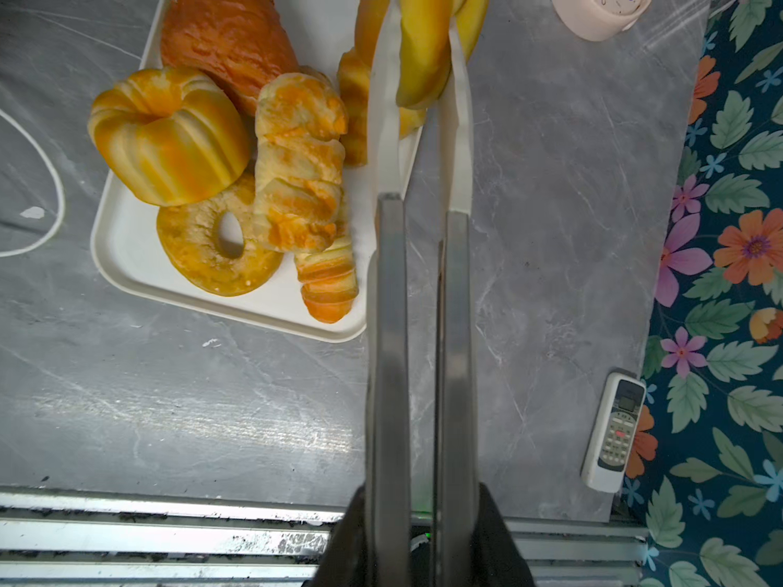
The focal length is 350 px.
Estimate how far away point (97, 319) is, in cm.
27.5
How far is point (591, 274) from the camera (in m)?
0.43
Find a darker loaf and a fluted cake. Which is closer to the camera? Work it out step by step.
Darker loaf: pixel (229, 38), depth ≈ 24.4 cm
Fluted cake: pixel (166, 136), depth ≈ 21.3 cm
Comparison: 21.3 < 24.4
Closer: fluted cake
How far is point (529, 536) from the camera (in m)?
0.41
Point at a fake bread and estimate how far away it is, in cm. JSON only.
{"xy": [295, 162], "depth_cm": 23.3}
